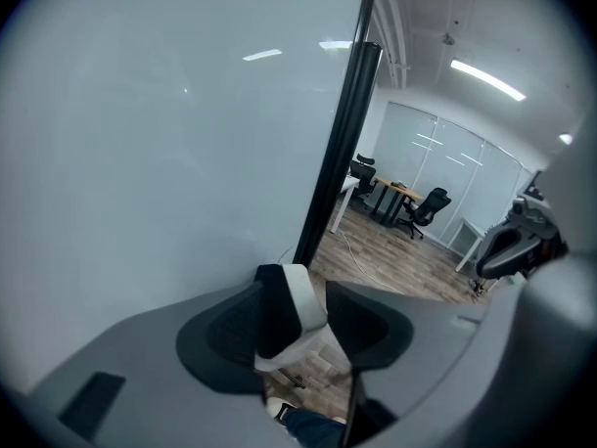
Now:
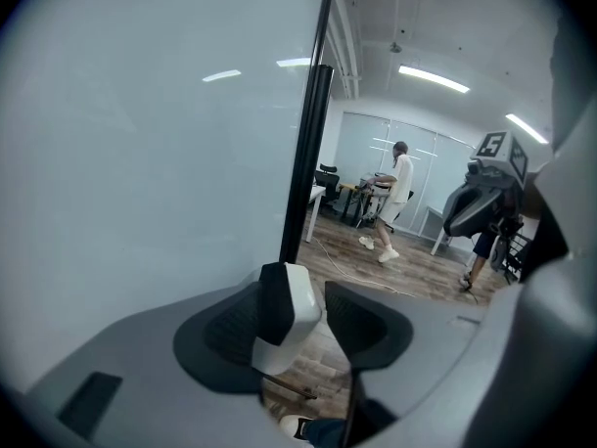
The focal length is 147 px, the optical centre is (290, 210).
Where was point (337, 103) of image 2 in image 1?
[382, 91]
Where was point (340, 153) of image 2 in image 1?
[380, 144]
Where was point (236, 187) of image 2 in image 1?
[247, 183]
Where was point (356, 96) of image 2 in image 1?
[403, 86]
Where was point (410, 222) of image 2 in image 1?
[441, 231]
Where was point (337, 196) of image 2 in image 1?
[370, 189]
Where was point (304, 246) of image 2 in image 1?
[328, 236]
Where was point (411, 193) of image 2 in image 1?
[448, 200]
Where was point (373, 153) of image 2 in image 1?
[415, 149]
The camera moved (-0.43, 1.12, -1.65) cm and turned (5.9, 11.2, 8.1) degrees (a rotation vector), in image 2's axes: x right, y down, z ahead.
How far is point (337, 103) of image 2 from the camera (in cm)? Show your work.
Match in image 1: (382, 91)
Lens distortion: too large to triangulate
Depth by eye ≈ 315.4 cm
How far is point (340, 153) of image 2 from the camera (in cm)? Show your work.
Match in image 1: (380, 144)
Lens distortion: too large to triangulate
Depth by eye ≈ 344.3 cm
